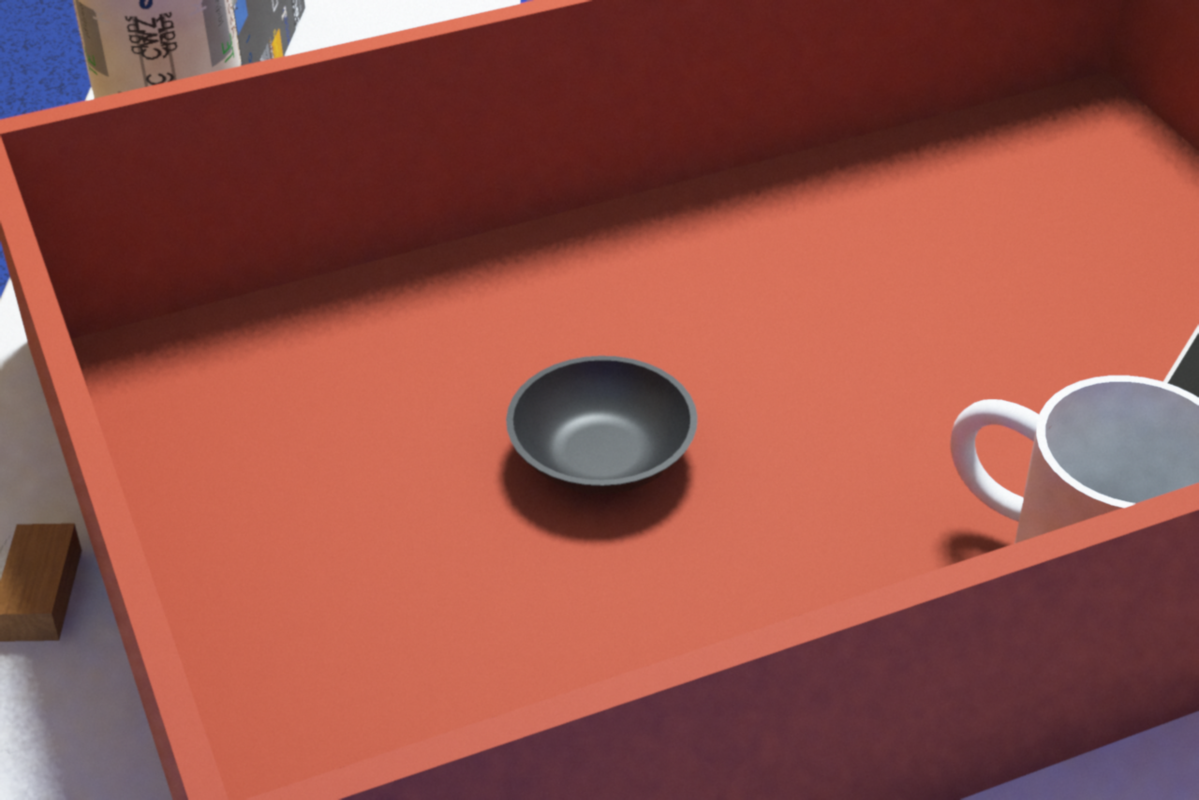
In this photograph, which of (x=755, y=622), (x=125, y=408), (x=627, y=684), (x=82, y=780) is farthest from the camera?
(x=125, y=408)

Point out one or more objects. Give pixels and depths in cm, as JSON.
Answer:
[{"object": "bowl", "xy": [601, 423], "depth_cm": 86.6}]

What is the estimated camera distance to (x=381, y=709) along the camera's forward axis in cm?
75.3

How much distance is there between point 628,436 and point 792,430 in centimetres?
7.3

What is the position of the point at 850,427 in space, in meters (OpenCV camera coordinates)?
(0.111, 0.012, 0.869)

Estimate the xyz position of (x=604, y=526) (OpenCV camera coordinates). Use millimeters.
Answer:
(2, 53, 825)

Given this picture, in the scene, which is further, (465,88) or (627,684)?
(465,88)

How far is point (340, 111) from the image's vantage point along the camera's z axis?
900 mm

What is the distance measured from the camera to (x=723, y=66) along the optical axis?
97.1 centimetres

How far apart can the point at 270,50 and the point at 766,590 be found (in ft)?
1.503

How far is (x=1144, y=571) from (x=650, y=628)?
201 millimetres

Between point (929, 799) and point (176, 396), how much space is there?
385mm

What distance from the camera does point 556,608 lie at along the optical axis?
31.14 inches

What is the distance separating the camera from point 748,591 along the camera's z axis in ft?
2.614

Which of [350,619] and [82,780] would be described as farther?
[350,619]

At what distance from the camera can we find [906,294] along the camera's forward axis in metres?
0.938

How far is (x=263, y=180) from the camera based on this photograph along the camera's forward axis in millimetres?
906

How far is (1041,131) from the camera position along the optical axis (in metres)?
1.038
